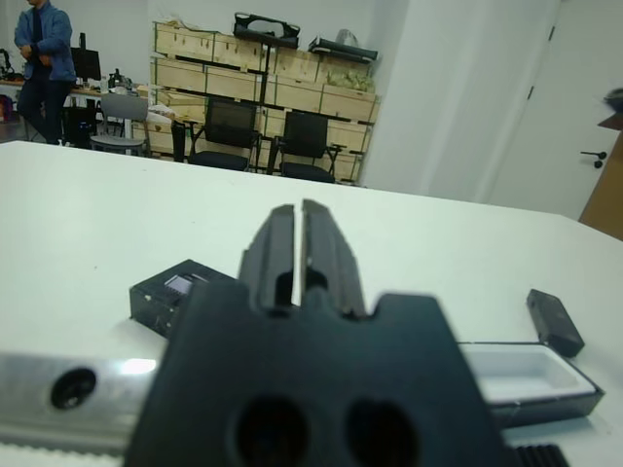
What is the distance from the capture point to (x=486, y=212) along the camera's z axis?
0.64 m

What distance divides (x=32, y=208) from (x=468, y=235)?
61.8 cm

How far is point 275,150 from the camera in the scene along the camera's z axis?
8.256 ft

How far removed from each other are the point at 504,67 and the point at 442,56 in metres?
0.58

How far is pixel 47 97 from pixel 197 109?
1.22m

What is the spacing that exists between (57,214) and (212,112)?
2.32 meters

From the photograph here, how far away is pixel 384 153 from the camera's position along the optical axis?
2.72 m

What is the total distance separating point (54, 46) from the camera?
6.852ft

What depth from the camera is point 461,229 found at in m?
0.52

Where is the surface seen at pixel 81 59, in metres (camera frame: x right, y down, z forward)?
(-2.243, -1.829, 2.921)

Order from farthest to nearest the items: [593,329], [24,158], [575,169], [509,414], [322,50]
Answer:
[322,50], [575,169], [24,158], [593,329], [509,414]

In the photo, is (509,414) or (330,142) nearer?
(509,414)

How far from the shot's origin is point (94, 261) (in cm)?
25.6

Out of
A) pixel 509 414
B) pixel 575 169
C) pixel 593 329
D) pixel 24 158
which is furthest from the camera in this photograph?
pixel 575 169

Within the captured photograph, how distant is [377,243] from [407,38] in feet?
8.81

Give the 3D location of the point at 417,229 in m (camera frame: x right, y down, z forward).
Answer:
(0.200, -0.011, 0.477)

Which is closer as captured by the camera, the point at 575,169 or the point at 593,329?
the point at 593,329

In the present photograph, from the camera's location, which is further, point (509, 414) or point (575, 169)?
point (575, 169)

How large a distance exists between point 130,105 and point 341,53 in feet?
6.18

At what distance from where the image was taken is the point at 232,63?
8.427 ft

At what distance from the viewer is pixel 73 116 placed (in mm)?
2799

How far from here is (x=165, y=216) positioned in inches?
14.36

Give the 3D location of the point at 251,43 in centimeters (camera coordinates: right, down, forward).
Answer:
(-40.3, -170.3, 253.1)
